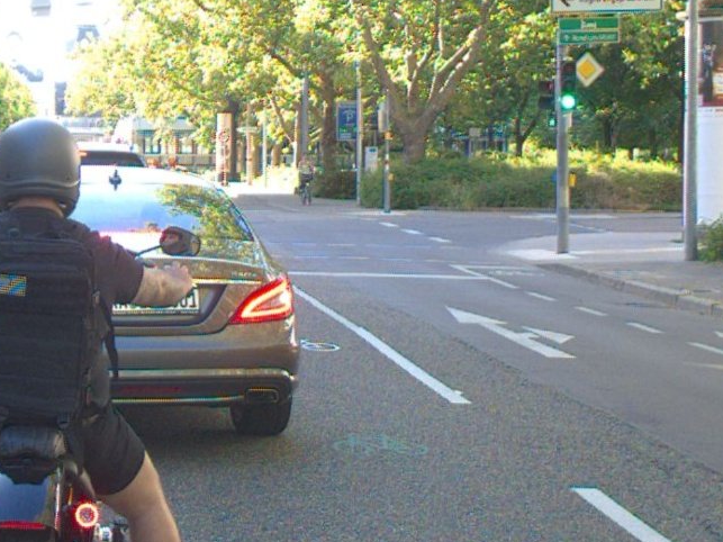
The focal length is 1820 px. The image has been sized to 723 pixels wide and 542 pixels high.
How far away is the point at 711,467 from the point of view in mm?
9681

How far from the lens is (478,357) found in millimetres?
14572

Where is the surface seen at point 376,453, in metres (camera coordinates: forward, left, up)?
(9.57, -0.07, -0.90)

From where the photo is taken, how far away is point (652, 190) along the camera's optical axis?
175 feet

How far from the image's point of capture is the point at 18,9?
5065cm

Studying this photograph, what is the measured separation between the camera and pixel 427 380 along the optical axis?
12765 mm

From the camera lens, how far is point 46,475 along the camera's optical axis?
15.5ft

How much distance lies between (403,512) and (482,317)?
10.3m

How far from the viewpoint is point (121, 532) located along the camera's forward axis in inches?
183

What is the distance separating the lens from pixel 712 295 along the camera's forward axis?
2152cm

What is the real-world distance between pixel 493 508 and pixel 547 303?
497 inches

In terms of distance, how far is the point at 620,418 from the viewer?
11302 millimetres

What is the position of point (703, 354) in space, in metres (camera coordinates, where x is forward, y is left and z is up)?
(15.32, -2.75, -0.64)

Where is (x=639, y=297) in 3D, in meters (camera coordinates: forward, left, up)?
(22.22, -3.26, -0.29)
